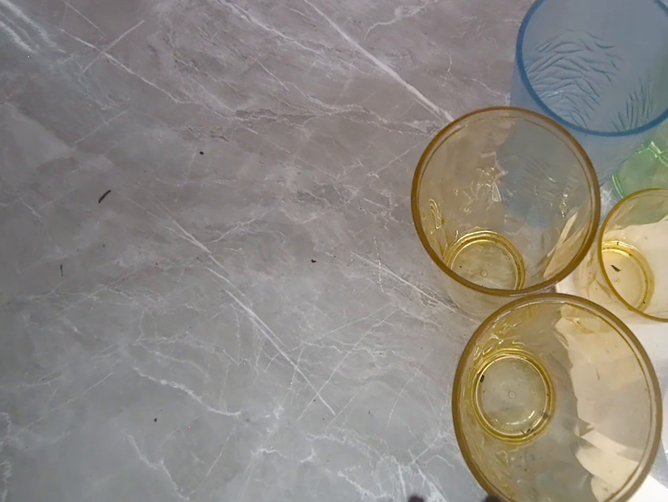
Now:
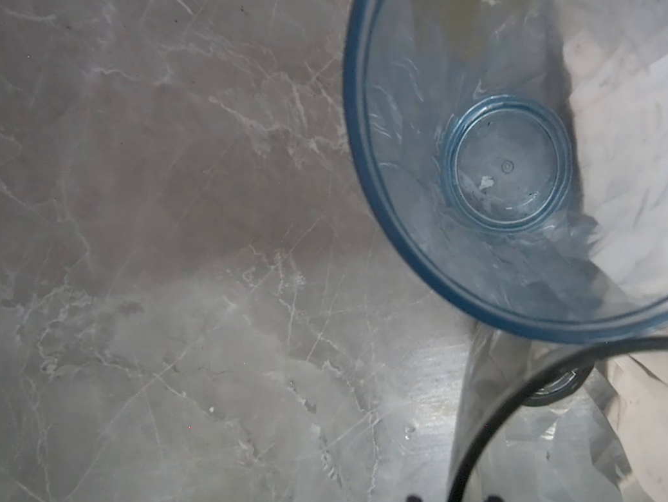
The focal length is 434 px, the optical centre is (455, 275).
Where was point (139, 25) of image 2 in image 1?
[297, 420]
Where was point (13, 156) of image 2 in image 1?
out of view
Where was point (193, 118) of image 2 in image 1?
[324, 487]
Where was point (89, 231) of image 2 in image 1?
out of view
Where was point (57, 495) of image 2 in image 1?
out of view
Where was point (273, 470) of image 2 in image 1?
out of view
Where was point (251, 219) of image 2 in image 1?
out of view
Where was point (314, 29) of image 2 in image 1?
[416, 428]
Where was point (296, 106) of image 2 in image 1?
[400, 480]
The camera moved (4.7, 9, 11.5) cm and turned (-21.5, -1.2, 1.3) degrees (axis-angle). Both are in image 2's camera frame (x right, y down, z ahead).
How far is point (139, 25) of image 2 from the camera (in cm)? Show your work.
Match in image 1: (297, 420)
Lens distortion: small, but non-square pixels can throw off triangulation
Estimated depth ≈ 20.6 cm
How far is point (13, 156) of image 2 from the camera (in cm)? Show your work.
Match in image 1: out of view, so can't triangulate
Estimated depth ≈ 21.6 cm
